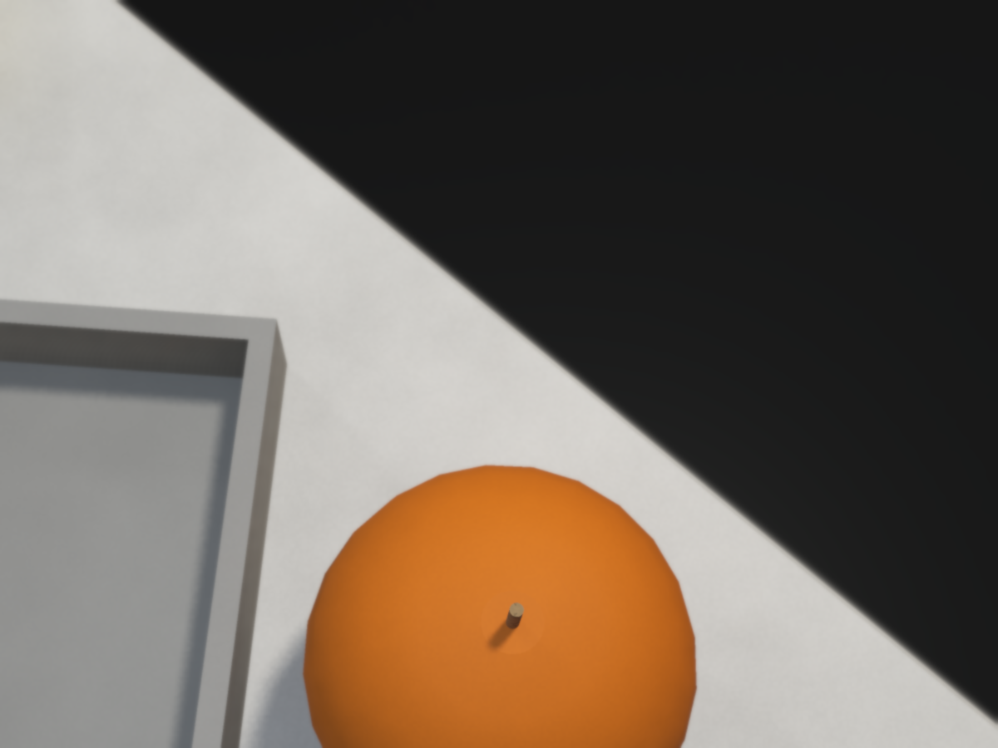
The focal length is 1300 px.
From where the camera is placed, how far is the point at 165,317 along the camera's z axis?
1.009 feet

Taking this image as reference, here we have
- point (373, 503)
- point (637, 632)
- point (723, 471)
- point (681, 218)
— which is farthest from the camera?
point (681, 218)

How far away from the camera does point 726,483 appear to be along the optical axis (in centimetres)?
124.5

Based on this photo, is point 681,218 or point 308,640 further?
point 681,218

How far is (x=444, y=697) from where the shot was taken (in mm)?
234

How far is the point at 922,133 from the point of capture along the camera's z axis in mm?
1414

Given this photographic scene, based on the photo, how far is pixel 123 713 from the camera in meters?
0.296

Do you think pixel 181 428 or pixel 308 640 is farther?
pixel 181 428

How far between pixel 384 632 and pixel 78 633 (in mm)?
99

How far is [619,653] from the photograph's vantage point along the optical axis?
9.46 inches

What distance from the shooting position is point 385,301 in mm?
343

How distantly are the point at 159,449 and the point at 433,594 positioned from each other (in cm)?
11.0

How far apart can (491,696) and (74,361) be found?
0.152 metres

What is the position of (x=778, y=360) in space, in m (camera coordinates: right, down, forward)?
(0.279, -0.014, 1.298)

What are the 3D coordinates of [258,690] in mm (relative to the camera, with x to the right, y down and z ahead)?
(-56, 73, 303)

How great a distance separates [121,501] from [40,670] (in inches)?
1.69

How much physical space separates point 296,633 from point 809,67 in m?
1.261

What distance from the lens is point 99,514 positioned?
313mm

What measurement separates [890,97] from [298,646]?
1.273m

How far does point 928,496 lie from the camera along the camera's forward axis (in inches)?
49.27

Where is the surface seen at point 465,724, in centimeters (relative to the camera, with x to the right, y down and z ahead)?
(-0.6, 6.3, 23.3)

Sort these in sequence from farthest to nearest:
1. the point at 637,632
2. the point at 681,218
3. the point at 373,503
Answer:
the point at 681,218
the point at 373,503
the point at 637,632
